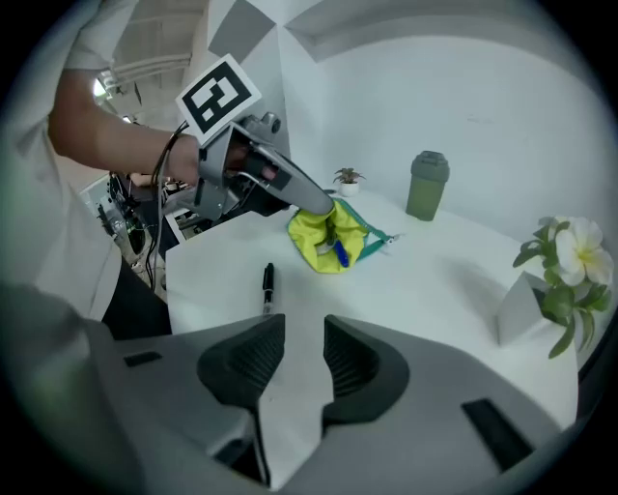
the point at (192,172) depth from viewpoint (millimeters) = 132
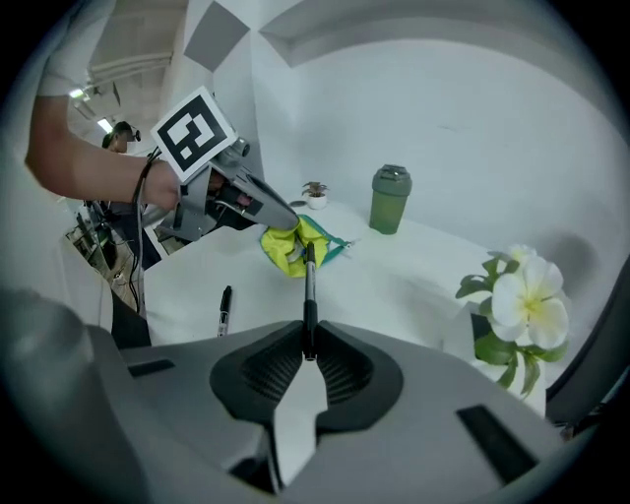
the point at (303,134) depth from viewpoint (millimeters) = 551
